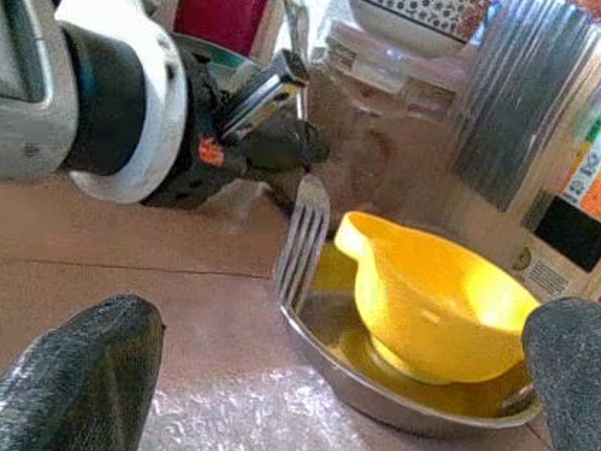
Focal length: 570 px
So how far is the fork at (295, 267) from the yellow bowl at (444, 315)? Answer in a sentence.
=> It's about 0.085 meters.
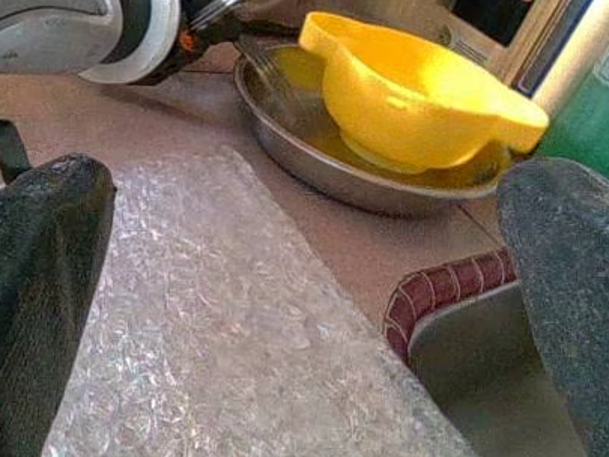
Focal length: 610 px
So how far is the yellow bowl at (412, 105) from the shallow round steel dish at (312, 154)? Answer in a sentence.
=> It's about 0.060 meters.
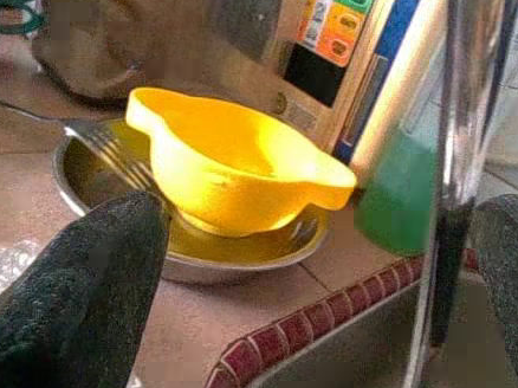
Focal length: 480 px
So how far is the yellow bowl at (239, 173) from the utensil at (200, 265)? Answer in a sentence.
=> It's about 0.051 meters.
